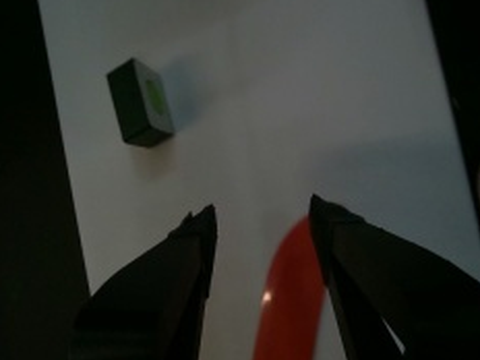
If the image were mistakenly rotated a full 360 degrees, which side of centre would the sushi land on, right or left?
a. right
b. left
b
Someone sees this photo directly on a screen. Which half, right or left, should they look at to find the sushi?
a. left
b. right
a
